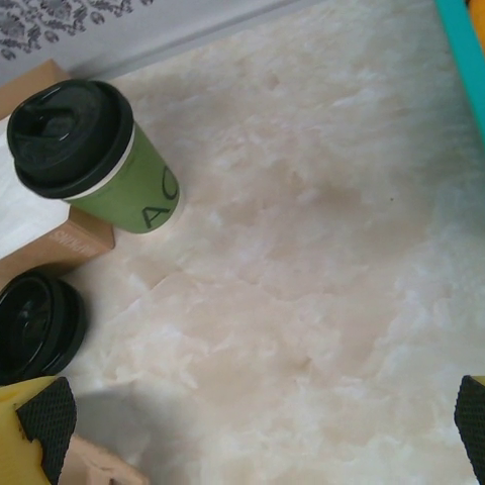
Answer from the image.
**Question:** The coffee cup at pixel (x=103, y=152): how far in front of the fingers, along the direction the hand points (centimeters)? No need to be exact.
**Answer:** 18 centimeters

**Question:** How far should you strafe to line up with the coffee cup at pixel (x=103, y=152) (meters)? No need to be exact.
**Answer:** 0.10 meters to the left

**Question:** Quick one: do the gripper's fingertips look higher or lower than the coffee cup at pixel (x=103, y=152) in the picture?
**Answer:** lower

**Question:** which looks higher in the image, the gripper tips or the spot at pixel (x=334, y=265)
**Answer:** the spot at pixel (x=334, y=265)

